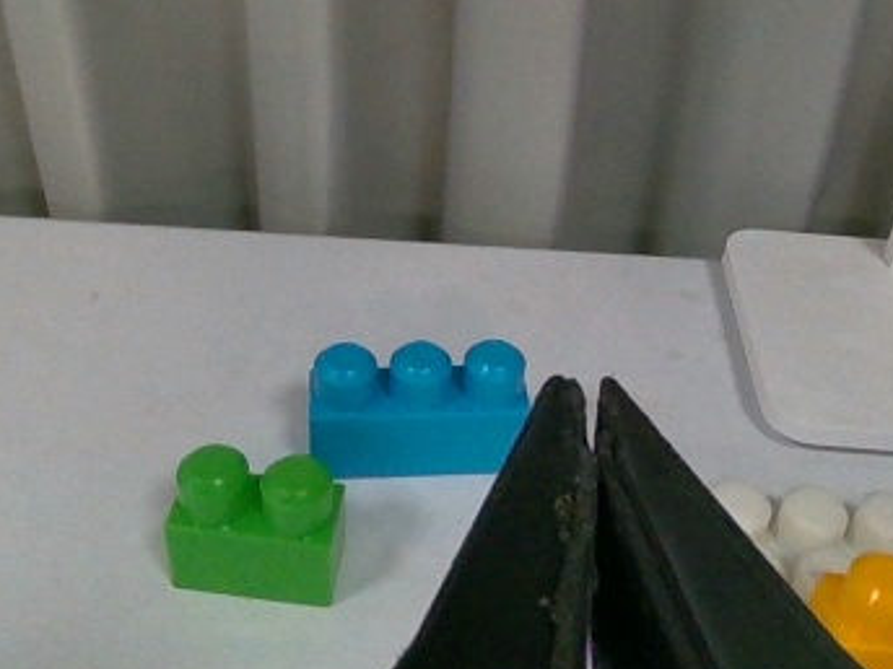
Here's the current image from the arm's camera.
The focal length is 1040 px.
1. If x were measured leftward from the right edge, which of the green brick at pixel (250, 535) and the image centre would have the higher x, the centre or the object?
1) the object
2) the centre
1) the object
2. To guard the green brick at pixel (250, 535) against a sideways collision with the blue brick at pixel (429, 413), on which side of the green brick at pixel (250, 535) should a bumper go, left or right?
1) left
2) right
2) right
